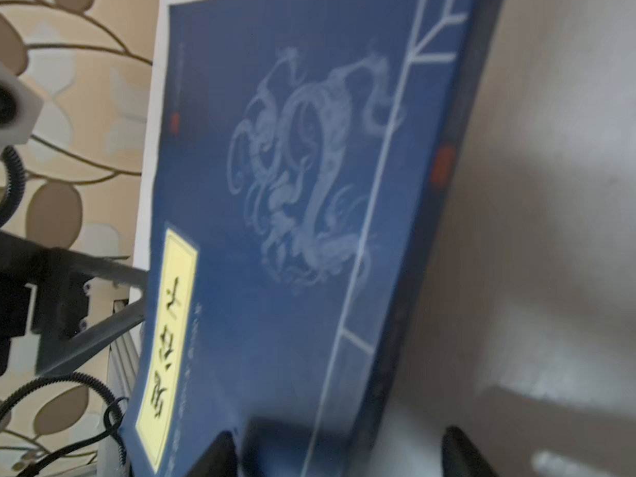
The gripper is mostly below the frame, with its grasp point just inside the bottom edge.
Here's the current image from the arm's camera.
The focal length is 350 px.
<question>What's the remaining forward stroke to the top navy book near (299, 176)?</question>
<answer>2.5cm</answer>
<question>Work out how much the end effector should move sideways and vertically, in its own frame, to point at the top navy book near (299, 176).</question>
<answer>0.9cm left / 6.5cm up</answer>
